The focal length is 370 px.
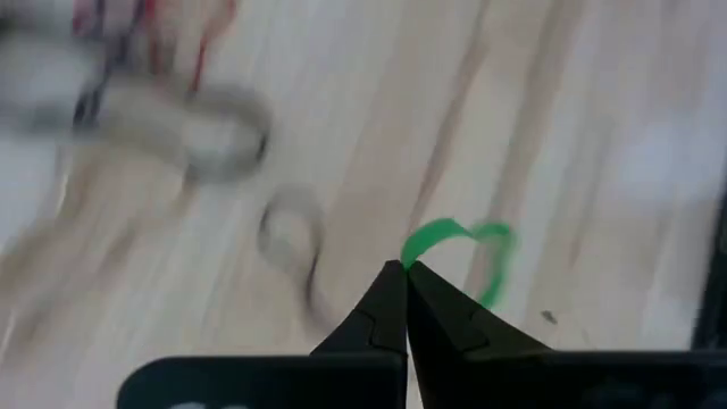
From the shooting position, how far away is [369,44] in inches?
9.11

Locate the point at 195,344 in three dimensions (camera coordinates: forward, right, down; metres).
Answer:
(0.197, -0.092, 0.073)

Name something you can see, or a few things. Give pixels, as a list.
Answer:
- green rubber band (461, 245)

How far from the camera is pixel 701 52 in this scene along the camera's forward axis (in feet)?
0.961

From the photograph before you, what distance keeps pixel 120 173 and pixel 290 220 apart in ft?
0.301

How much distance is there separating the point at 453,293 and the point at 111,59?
0.217m

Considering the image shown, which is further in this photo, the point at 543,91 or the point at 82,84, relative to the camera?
the point at 543,91

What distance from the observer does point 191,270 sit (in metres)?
0.199

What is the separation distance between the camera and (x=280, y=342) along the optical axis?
0.678ft

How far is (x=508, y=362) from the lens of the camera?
0.144 ft

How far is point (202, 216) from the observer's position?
0.202m

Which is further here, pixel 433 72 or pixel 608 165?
pixel 608 165

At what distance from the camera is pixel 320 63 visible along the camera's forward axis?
223 millimetres

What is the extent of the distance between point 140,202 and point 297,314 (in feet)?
0.340

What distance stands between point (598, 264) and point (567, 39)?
0.164m

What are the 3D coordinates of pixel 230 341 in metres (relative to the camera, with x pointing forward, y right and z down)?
(0.201, -0.075, 0.073)

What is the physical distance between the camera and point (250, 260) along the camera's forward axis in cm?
20.6

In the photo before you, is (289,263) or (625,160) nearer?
(289,263)
